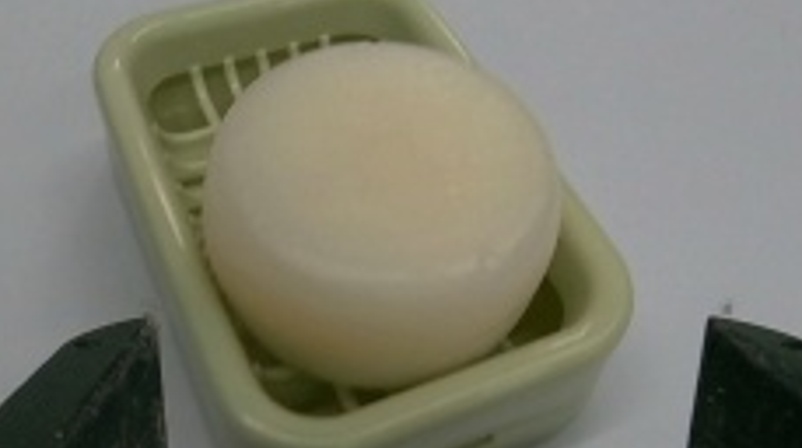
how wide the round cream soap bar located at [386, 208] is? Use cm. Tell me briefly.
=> Roughly 6.5 centimetres.
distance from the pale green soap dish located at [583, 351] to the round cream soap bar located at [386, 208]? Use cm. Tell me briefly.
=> The distance is about 4.4 centimetres.
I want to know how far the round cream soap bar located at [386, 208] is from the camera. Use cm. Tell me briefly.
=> Close to 13.3 centimetres.
